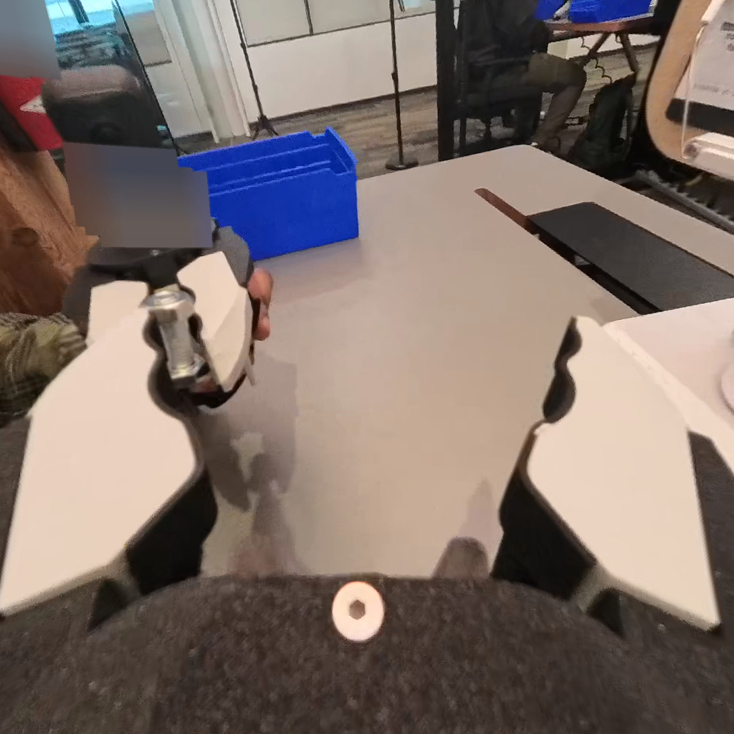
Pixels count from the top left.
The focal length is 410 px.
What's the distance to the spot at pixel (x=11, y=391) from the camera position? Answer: The depth is 336 mm.
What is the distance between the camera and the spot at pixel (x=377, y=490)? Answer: Around 284 mm.
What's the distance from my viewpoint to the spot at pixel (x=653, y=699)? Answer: About 47 mm from the camera.
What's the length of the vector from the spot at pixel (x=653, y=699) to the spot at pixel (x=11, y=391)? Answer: About 434 mm apart.
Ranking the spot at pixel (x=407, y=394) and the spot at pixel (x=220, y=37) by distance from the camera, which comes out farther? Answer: The spot at pixel (x=220, y=37) is the farther one.
